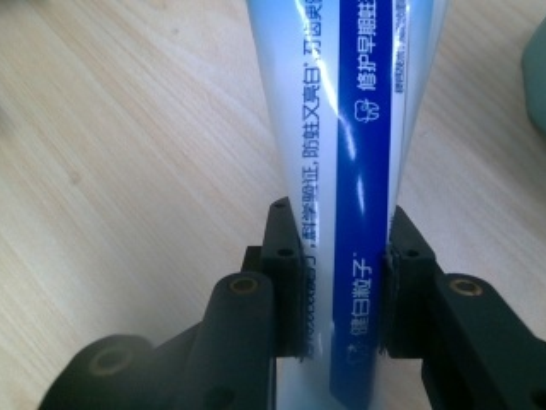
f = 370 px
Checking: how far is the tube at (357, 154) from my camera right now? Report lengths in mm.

75 millimetres.

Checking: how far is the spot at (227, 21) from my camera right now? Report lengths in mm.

181 millimetres.

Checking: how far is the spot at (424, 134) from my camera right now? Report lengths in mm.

161 millimetres.

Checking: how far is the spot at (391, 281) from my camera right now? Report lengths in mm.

77 millimetres.

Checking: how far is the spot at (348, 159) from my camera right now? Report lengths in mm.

76 millimetres.

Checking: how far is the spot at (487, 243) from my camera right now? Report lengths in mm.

152 millimetres.

